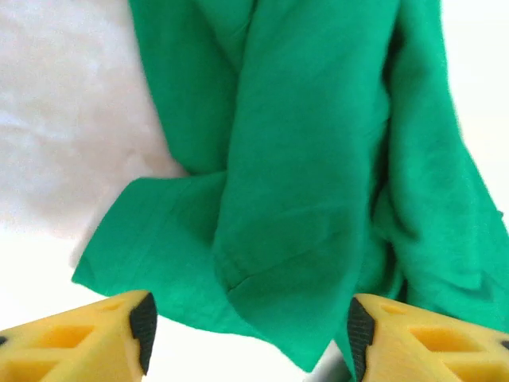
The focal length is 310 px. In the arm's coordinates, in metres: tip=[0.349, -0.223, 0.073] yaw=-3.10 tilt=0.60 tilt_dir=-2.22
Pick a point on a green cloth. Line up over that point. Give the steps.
Green cloth: pixel (335, 186)
Where the gripper would land: (243, 300)
Error right in the image ≈ 0.027 m
Error up in the image ≈ 0.037 m
Image right, in the arm's axes = (cos(yaw), sin(yaw)) = (cos(-3.10), sin(-3.10)) = (-0.999, -0.042)
Image up, in the arm's axes = (-sin(yaw), cos(yaw)) = (0.042, -0.999)
Move = error right × image right + error up × image up = 0.027 × (-0.999, -0.042) + 0.037 × (0.042, -0.999) = (-0.025, -0.038) m
New position = tip + move = (0.349, -0.223) + (-0.025, -0.038) = (0.324, -0.261) m
Distance to move = √((-0.025)² + (-0.038)²) = 0.045 m
Lined up to begin with (within 0.02 m)? 0.045 ≥ 0.02, so no
